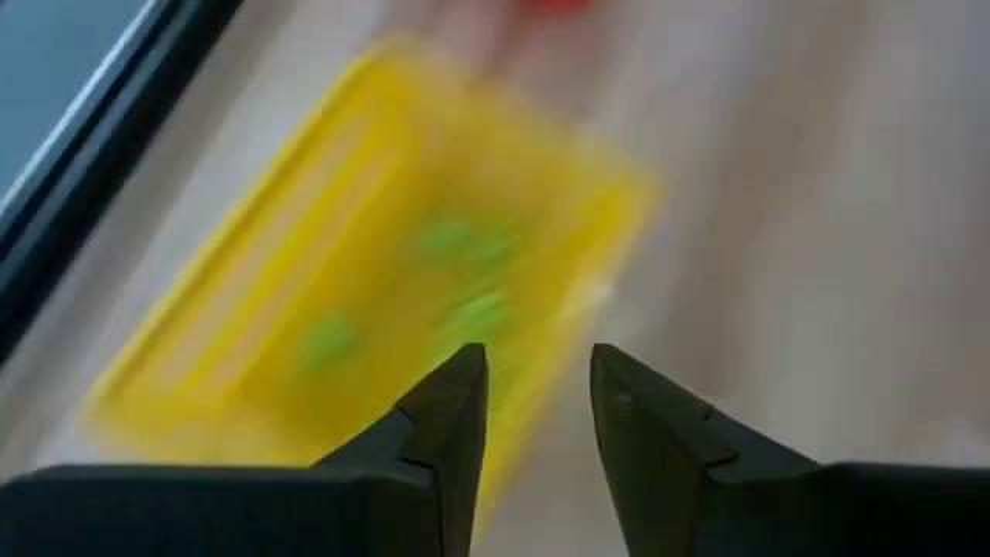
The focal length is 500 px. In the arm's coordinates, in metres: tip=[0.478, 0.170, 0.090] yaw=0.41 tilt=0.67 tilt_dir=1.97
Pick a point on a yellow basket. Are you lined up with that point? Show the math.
Yellow basket: pixel (418, 152)
Going straight down, the gripper lands at: (524, 404)
Gap right in the image ≈ -0.044 m
Gap up in the image ≈ 0.104 m
Image right, in the arm's axes = (cos(yaw), sin(yaw)) = (cos(0.41), sin(0.41)) = (0.917, 0.399)
Image up, in the arm's axes = (-sin(yaw), cos(yaw)) = (-0.399, 0.917)
Move = gap right × image right + gap up × image up = -0.044 × (0.917, 0.399) + 0.104 × (-0.399, 0.917) = (-0.082, 0.078) m
Target = tip + move = (0.478, 0.170) + (-0.082, 0.078) = (0.396, 0.248) m
Distance to move = √((-0.082)² + 0.078²) = 0.113 m
Lined up (within 0.02 m)? 0.113 ≥ 0.02, so no
